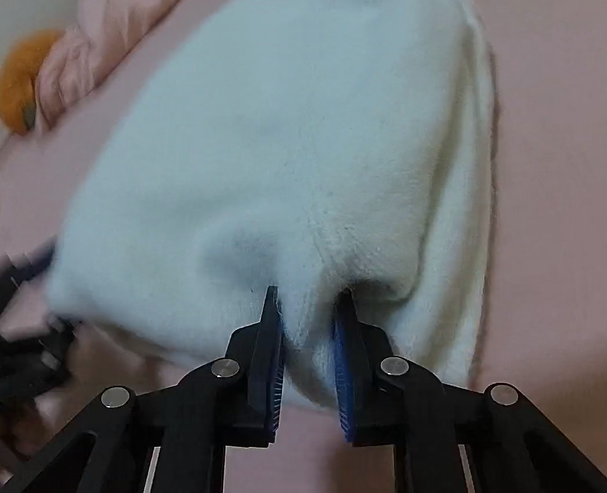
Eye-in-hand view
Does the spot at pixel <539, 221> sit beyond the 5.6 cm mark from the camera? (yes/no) Yes.
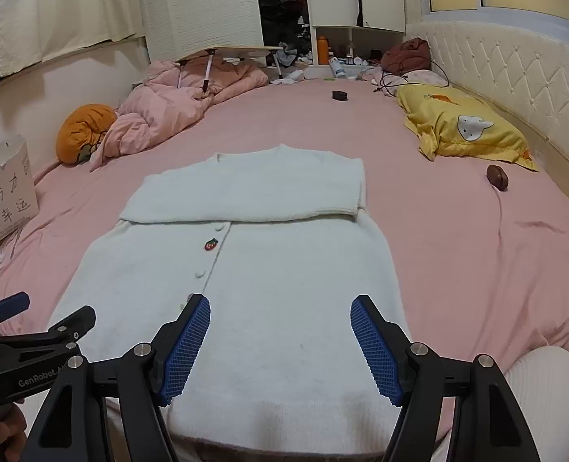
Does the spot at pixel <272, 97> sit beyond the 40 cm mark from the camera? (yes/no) Yes.
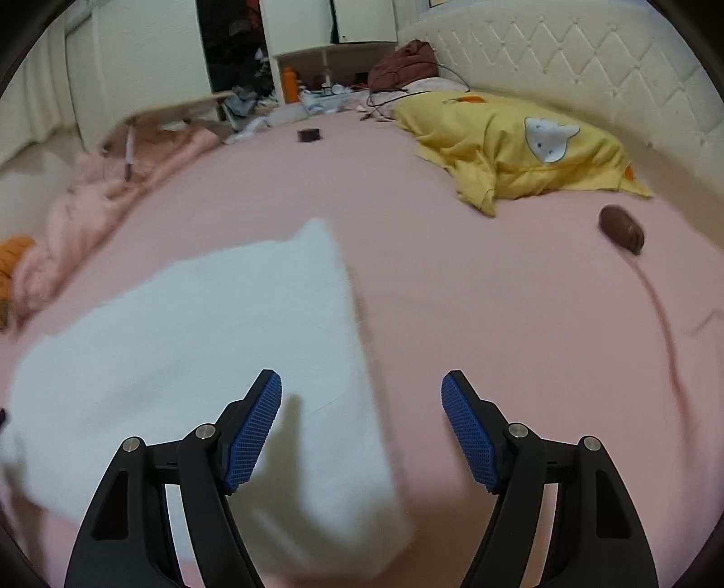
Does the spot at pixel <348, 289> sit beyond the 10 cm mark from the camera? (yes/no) Yes.
